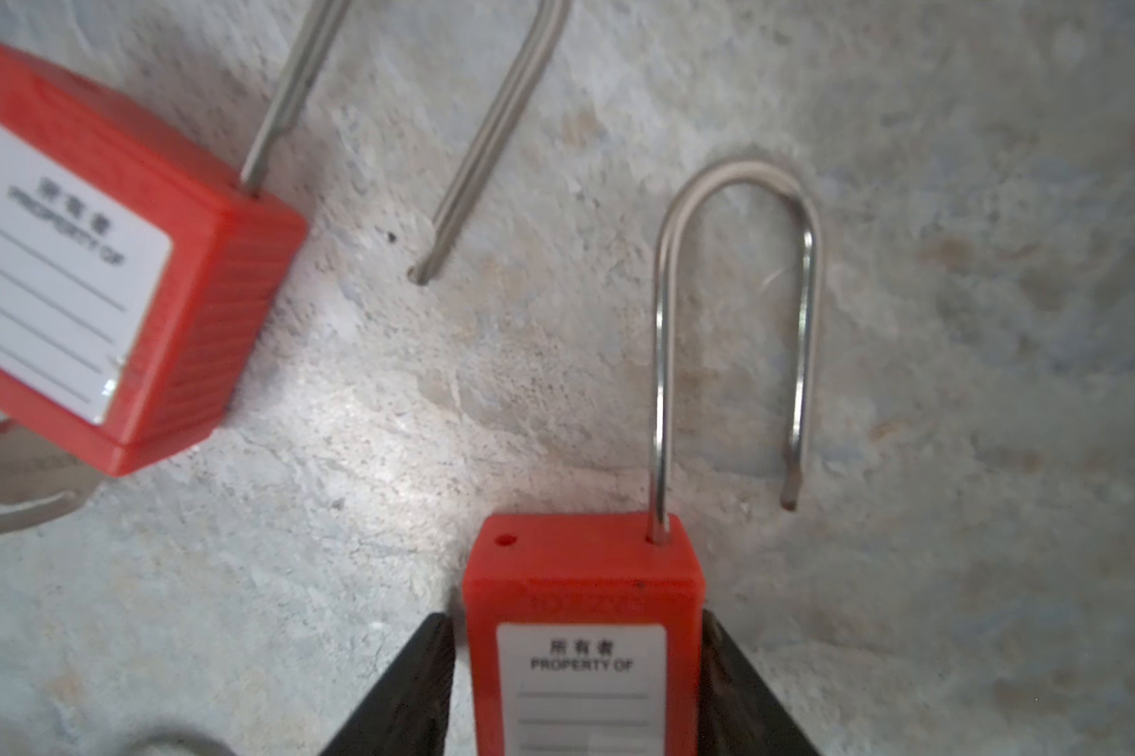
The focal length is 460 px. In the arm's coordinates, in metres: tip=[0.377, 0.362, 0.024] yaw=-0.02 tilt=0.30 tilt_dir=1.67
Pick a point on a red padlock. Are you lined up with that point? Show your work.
Red padlock: at (583, 589)
Where the gripper would land: (551, 641)
Error right in the image ≈ 0.006 m
Error up in the image ≈ 0.023 m
Image right, in the arm's axes = (cos(yaw), sin(yaw)) = (cos(-0.02), sin(-0.02)) = (1.000, -0.020)
Image up, in the arm's axes = (-sin(yaw), cos(yaw)) = (0.020, 1.000)
Move = error right × image right + error up × image up = 0.006 × (1.000, -0.020) + 0.023 × (0.020, 1.000) = (0.006, 0.023) m
Goal = tip + move = (0.377, 0.362) + (0.006, 0.023) = (0.383, 0.385) m
Length of the move = √(0.006² + 0.023²) = 0.024 m
Lined up (within 0.02 m)? 0.024 ≥ 0.02, so no
